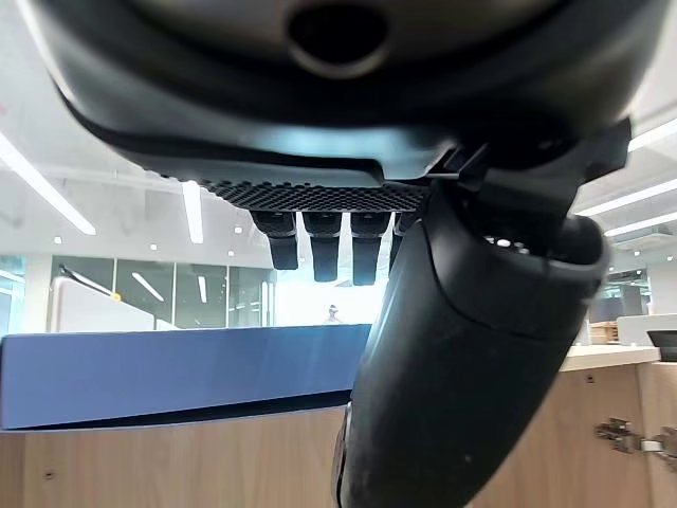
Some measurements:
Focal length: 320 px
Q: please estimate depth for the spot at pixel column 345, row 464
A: 3 in
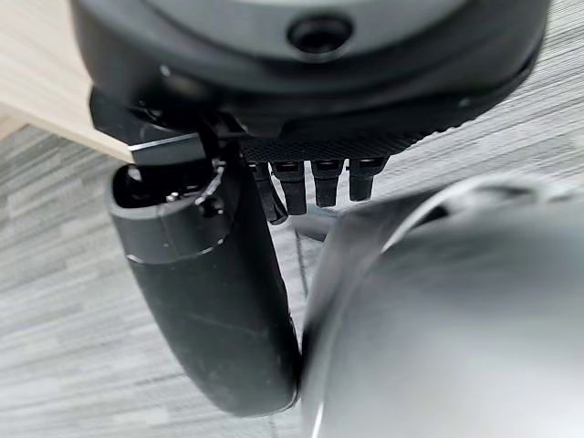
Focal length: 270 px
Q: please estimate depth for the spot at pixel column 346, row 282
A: 4 in
